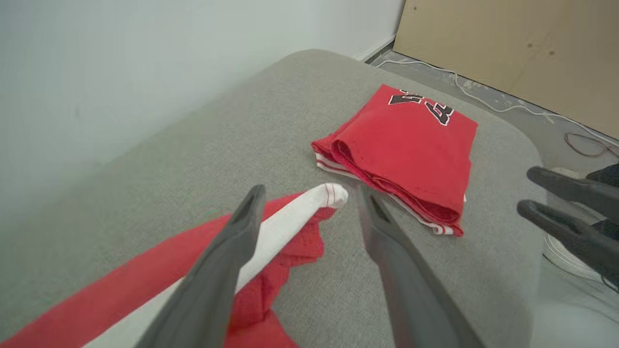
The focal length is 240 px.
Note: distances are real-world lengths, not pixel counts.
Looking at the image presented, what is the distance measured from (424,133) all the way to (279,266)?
0.218 meters

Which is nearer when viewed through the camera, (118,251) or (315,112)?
(118,251)

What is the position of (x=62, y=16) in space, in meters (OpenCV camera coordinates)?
(-0.306, -0.188, 0.275)

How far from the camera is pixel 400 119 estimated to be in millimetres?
281

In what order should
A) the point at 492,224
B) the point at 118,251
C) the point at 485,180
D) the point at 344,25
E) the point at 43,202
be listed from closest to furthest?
the point at 118,251 < the point at 492,224 < the point at 485,180 < the point at 43,202 < the point at 344,25

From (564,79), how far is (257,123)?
1192 millimetres

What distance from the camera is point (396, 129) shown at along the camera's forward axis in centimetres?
27.0

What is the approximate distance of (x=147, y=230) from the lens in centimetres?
22.0

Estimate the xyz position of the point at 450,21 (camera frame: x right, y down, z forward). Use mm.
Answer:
(616, -619, 975)

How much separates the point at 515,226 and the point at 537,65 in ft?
3.335

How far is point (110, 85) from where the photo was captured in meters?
0.352

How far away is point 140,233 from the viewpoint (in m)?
0.218

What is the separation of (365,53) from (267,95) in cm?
81.2

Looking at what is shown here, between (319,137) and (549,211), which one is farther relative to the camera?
(319,137)

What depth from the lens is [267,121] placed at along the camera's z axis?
332 mm

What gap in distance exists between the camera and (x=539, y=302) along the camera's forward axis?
0.673 ft

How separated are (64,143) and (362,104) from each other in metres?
0.454

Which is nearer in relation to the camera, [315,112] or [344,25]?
[315,112]

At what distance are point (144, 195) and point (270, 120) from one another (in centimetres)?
17.7

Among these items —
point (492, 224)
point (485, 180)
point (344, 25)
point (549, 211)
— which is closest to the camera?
point (549, 211)

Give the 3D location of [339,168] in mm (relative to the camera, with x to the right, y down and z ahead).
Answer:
(36, 2, 259)

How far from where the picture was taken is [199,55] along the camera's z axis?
1.465 feet

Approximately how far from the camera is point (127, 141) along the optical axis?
414 millimetres
